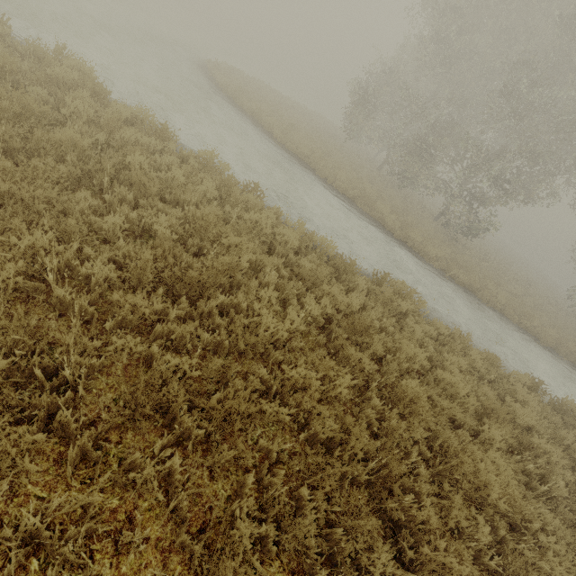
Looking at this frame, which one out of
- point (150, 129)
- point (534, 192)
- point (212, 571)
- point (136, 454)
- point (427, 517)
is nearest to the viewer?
point (212, 571)

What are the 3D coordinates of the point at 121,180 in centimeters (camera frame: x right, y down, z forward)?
(-314, -202, 542)

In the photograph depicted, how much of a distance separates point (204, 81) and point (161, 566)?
20897mm

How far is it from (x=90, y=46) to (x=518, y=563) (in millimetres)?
18447

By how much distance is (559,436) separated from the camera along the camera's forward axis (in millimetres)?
6801

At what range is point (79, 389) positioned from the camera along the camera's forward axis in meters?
2.62

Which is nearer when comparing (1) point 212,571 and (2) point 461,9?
(1) point 212,571

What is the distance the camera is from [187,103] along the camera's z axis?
489 inches

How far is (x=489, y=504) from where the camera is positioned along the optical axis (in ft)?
14.5

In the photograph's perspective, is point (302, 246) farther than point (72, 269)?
Yes

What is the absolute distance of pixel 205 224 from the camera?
5.14 metres

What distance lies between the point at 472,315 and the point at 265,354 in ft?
35.7

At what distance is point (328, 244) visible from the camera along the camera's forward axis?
7328mm

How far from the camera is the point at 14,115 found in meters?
4.67

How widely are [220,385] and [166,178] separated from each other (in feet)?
15.9

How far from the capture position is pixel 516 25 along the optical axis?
52.9 feet

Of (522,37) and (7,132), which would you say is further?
(522,37)

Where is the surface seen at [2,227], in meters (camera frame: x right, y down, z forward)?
(-3.32, -0.71, 3.35)

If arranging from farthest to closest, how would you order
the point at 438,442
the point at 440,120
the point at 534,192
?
the point at 440,120 → the point at 534,192 → the point at 438,442

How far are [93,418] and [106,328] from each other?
0.97 m

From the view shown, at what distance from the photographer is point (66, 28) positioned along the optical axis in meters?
11.3

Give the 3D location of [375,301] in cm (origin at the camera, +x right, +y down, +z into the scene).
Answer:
(212, 31, 695)
